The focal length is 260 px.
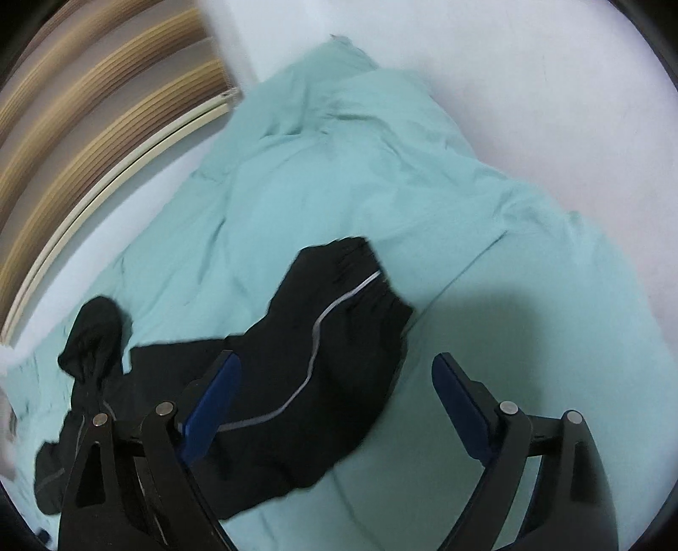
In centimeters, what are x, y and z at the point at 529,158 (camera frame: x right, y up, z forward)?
(35.7, 22.4, 35.0)

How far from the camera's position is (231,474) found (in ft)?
0.631

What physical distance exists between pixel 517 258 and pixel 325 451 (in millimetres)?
240

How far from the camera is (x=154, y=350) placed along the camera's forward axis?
27.3 centimetres

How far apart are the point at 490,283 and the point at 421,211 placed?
95 millimetres

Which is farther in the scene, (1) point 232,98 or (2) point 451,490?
(1) point 232,98

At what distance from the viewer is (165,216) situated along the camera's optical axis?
0.574 meters

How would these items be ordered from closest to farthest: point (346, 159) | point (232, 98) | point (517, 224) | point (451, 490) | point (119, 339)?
point (451, 490) < point (517, 224) < point (346, 159) < point (119, 339) < point (232, 98)

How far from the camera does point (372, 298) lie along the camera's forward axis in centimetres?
18.9

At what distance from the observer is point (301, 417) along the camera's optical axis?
215 millimetres

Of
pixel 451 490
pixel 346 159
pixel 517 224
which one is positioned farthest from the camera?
pixel 346 159

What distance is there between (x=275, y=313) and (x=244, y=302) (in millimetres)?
95

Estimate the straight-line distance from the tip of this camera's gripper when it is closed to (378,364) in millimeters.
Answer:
69

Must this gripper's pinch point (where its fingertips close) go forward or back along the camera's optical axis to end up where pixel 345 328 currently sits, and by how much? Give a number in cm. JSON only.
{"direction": "forward", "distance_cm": 5.8}

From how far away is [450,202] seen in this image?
0.226 metres

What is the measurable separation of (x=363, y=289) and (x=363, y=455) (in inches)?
5.80

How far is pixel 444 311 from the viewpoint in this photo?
0.643ft

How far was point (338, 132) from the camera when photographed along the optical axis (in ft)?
1.132

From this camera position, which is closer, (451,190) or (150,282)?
(451,190)

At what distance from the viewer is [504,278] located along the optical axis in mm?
184

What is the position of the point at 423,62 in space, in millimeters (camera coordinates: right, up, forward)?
(173, 432, 366)

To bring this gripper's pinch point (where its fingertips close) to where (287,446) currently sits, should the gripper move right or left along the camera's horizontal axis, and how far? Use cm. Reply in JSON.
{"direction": "left", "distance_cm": 4.8}

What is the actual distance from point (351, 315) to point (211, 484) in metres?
0.228

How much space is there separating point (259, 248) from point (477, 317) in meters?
0.273

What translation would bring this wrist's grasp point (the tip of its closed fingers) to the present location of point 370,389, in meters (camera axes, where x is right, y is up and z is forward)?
(0.025, -0.047, 0.058)

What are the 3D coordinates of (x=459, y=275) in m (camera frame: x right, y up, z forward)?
(0.102, 0.004, 0.201)

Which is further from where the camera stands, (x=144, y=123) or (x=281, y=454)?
(x=144, y=123)
